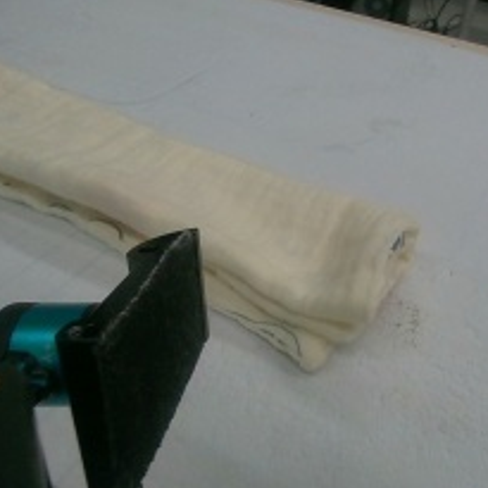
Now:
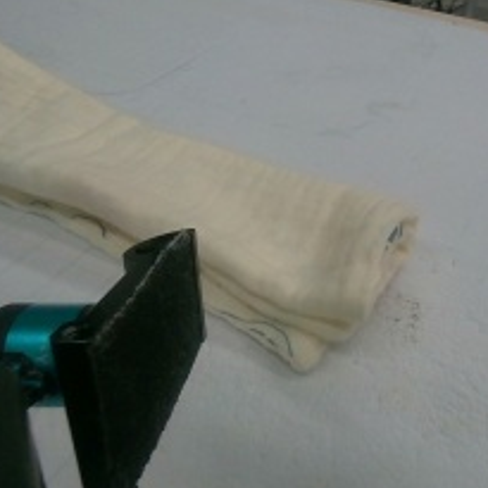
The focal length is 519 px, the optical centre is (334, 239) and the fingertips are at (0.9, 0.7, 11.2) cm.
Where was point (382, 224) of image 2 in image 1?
[386, 234]
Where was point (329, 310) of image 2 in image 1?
[336, 313]
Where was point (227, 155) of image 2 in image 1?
[238, 166]
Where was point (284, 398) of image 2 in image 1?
[293, 395]
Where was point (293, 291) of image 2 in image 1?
[302, 295]
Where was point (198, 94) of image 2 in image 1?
[207, 106]
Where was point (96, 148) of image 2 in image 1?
[116, 155]
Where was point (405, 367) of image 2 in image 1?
[406, 369]
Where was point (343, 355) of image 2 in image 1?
[348, 357]
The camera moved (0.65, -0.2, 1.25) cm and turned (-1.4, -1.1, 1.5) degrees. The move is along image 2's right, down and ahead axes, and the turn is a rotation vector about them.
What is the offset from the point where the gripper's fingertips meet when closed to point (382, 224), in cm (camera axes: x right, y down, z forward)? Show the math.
Same point in image 1: (386, 234)
Lens distortion: small
With the camera's turn undone = (386, 234) rotated by (1.4, 1.1, -1.5) degrees = (396, 220)
Parallax in x = 396 − 382 = 14 px
Pixels from centre = 396 − 334 = 62 px
Depth = (focal length × move right − pixels from centre × move ahead) / parallax = (519 × 0.65 − 62 × 1.25) / 14 = (337.35 − 77.5) / 14 = 259.85 / 14 = 18.6 cm
Right of the camera = (x − centre x) × depth / focal length = (382 − 334) × 18.6 / 519 = 1.7 cm
Down from the camera = (y − centre y) × depth / focal length = (224 − 239) × 18.6 / 519 = -0.5 cm
From the fingertips = (right, down, depth) − fingertips = (1.7, -0.5, 18.6) − (0.9, 0.7, 11.2) = (0.8, -1.2, 7.4) cm
If I closed now, would that point be between the fingertips? no
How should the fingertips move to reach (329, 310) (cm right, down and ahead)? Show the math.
Same point in image 1: (336, 313)
Lens distortion: small
With the camera's turn undone = (336, 313) rotated by (1.4, 1.1, -1.5) degrees = (348, 300)
Parallax in x = 348 − 329 = 19 px
Pixels from centre = 348 − 334 = 14 px
Depth = (focal length × move right − pixels from centre × move ahead) / parallax = (519 × 0.65 − 14 × 1.25) / 19 = (337.35 − 17.5) / 19 = 319.85 / 19 = 16.8 cm
Right of the camera = (x − centre x) × depth / focal length = (329 − 334) × 16.8 / 519 = -0.2 cm
Down from the camera = (y − centre y) × depth / focal length = (310 − 239) × 16.8 / 519 = 2.3 cm
From the fingertips = (right, down, depth) − fingertips = (-0.2, 2.3, 16.8) − (0.9, 0.7, 11.2) = (-1.1, 1.6, 5.6) cm
If I closed now, would that point be between the fingertips? no
